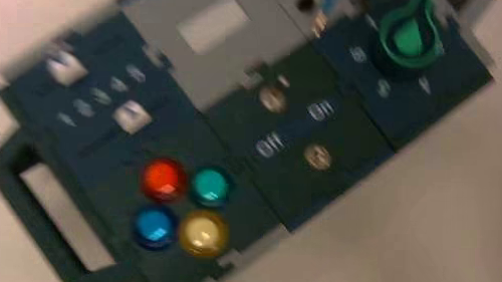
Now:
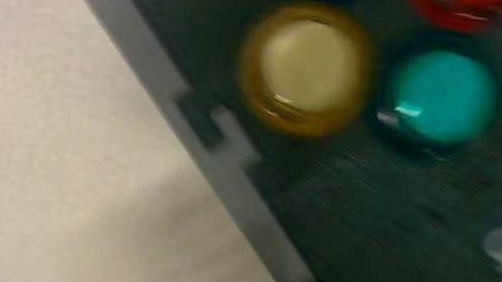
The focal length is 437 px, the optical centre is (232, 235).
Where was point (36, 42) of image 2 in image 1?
out of view
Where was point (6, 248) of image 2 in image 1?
out of view
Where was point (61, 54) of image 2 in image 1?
out of view
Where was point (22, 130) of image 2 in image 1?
out of view
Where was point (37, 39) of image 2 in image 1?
out of view
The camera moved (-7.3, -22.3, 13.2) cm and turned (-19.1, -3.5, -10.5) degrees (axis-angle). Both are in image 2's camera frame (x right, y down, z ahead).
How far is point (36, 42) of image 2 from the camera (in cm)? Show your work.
In image 1: out of view, so can't triangulate
Estimated depth ≈ 20.1 cm
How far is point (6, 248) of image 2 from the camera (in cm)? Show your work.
In image 1: out of view, so can't triangulate
Estimated depth ≈ 22.3 cm
